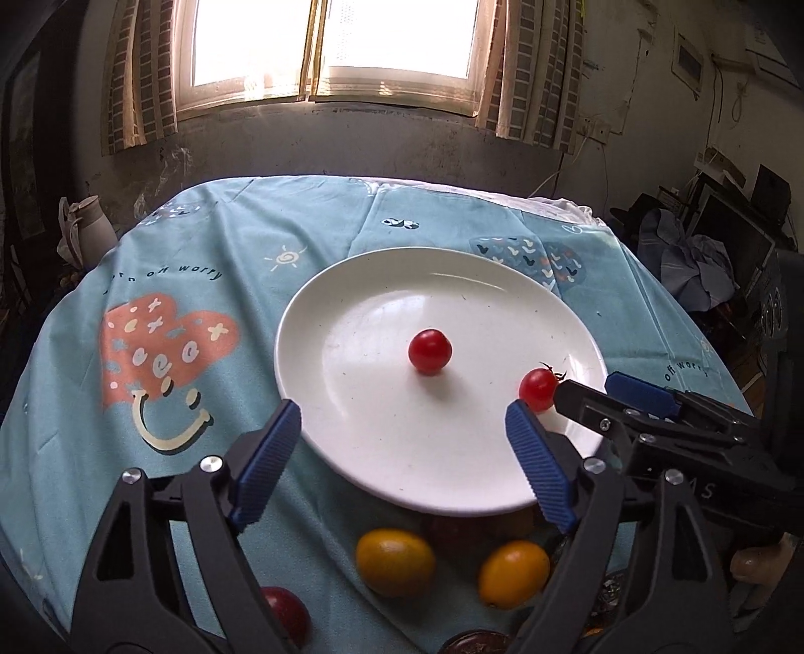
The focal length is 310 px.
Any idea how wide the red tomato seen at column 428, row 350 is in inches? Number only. 1.2
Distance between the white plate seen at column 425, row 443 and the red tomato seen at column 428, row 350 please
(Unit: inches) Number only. 2.5
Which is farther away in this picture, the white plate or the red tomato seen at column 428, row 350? red tomato
